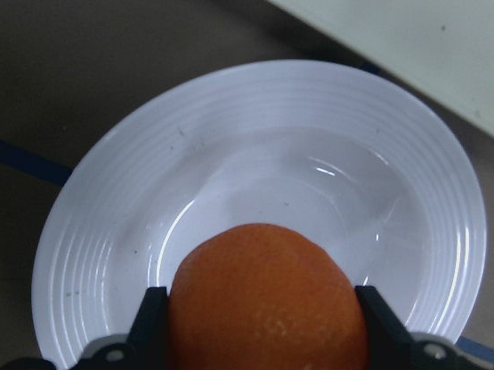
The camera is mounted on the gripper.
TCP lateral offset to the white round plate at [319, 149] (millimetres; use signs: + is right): 32
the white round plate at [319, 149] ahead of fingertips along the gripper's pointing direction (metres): 0.043
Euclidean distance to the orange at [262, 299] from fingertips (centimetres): 3.8
